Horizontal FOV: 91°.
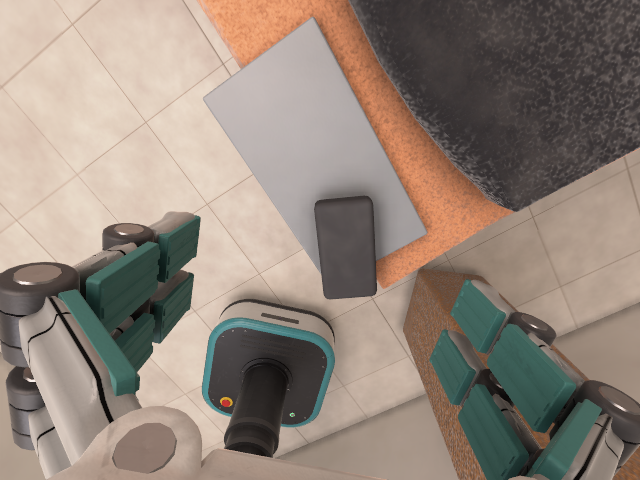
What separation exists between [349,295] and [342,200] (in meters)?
0.123

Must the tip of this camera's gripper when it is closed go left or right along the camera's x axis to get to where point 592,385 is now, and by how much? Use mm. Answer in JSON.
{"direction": "right", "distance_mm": 72}

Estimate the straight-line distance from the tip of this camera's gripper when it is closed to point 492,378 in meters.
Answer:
0.076

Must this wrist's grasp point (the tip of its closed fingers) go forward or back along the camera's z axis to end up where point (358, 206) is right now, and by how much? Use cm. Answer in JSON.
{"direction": "forward", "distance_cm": 21.4}

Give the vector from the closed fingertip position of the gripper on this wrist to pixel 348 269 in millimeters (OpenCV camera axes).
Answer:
(33, 12, 241)

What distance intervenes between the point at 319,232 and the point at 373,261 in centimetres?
7.6

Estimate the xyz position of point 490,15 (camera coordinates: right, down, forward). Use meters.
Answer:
(0.147, -0.194, 0.270)

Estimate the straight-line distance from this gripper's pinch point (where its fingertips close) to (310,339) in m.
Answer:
1.009

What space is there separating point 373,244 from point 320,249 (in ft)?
0.212

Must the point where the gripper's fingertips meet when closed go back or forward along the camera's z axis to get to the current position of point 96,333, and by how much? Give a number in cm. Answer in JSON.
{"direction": "back", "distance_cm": 8.5}

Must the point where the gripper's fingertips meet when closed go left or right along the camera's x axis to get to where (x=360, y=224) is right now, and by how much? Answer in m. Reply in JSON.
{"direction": "right", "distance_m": 0.046}

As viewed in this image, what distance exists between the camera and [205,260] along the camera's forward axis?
122.2 cm

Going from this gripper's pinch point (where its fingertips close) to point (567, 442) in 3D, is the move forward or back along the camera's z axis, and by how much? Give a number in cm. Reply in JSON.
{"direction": "back", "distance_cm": 8.2}

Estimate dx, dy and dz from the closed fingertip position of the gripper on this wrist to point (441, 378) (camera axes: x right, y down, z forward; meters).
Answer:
(0.053, 0.038, -0.005)

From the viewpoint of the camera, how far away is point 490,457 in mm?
105

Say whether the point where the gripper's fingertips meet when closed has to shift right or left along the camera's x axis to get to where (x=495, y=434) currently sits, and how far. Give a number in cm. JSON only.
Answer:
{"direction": "right", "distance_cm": 5.6}

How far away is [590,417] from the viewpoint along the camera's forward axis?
74mm

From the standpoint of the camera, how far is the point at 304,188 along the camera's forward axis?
1.262 feet

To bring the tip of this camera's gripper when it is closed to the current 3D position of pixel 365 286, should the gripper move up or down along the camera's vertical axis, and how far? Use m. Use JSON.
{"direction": "down", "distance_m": 0.034}

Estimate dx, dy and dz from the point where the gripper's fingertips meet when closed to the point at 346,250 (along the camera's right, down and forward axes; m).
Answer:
(0.030, -0.012, 0.233)
